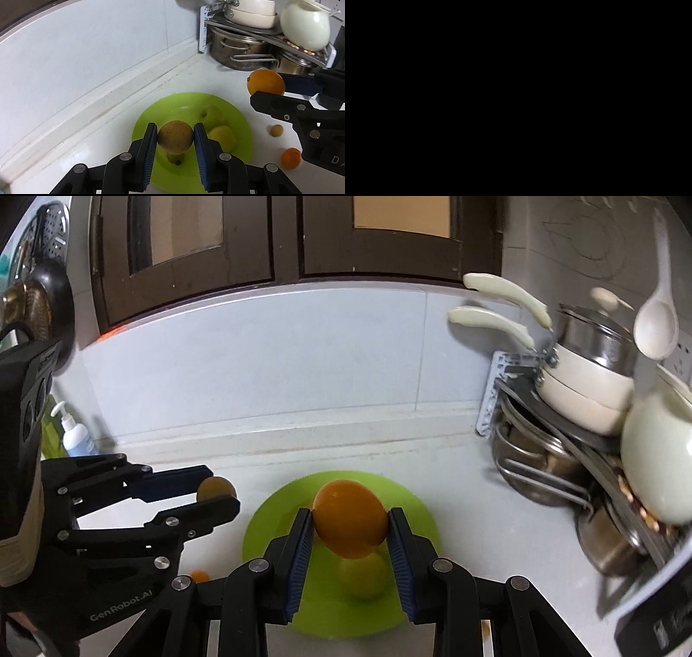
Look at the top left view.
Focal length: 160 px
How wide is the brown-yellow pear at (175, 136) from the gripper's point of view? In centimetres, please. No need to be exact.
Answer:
The physical width of the brown-yellow pear at (175, 136) comes out to 3 centimetres.
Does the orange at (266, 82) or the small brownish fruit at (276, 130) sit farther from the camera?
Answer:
Between the orange at (266, 82) and the small brownish fruit at (276, 130), the greater distance from the camera belongs to the small brownish fruit.
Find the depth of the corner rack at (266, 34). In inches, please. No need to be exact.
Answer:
In this image, the depth of the corner rack at (266, 34) is roughly 14 inches.
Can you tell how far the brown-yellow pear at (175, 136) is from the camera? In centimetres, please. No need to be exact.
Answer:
Measured from the camera, the brown-yellow pear at (175, 136) is 11 centimetres away.
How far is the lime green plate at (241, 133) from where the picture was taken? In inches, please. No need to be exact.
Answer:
From the lens, the lime green plate at (241, 133) is about 11 inches away.
